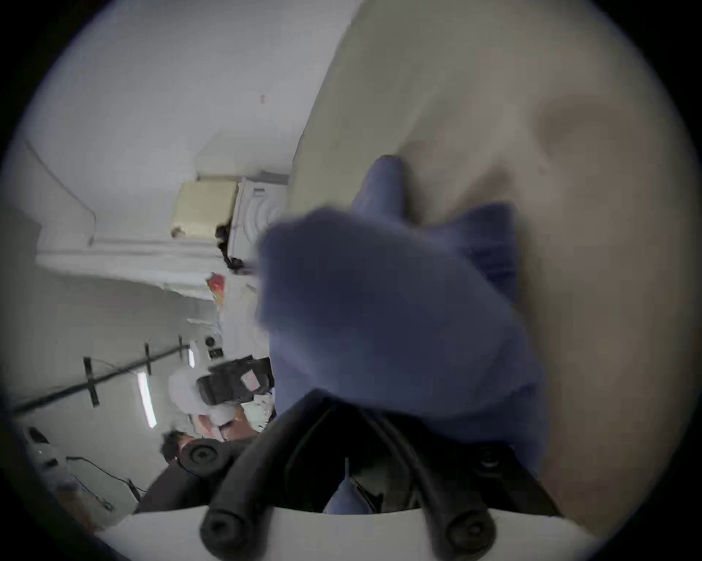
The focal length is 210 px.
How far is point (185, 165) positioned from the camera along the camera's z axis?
1.045 meters

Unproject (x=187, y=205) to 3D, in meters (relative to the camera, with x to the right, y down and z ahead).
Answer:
(-1.157, -0.532, 1.105)

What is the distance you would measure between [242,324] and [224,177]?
1141 mm

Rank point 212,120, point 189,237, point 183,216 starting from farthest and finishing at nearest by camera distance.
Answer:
point 189,237 > point 183,216 > point 212,120

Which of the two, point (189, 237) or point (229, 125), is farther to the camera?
point (189, 237)

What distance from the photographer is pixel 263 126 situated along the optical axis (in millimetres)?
889

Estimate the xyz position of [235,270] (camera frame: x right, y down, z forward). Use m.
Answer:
(-0.716, -0.063, 1.161)

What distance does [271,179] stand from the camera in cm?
140.3

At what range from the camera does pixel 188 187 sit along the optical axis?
111.7 cm

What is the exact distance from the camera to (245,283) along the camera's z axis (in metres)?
1.121

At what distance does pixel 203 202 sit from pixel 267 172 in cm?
52.0

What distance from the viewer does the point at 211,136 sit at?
0.861 m

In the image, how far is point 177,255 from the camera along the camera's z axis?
1.669 m

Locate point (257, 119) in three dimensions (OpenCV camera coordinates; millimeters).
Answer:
(-511, -882, 828)

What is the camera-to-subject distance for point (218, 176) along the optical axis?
127.2 cm

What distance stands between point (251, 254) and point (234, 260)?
4.99 inches

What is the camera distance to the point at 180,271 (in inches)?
65.85

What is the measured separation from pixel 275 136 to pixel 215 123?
15.02 inches

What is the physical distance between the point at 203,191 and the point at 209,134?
0.450 meters

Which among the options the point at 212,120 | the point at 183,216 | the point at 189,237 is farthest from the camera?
the point at 189,237

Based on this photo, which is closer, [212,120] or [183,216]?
[212,120]

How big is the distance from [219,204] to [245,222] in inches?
11.94
